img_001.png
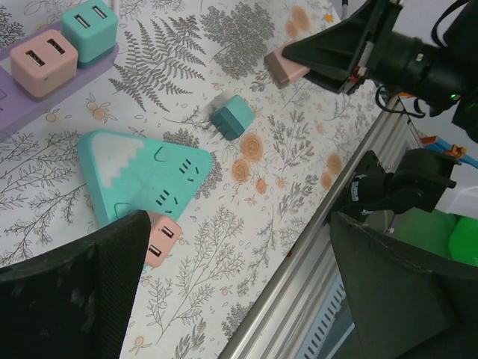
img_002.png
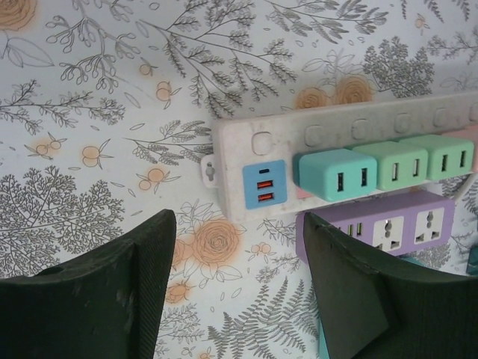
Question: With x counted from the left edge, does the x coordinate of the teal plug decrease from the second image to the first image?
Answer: Yes.

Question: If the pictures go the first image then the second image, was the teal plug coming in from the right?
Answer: No.

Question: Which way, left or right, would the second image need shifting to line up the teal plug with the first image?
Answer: Left.

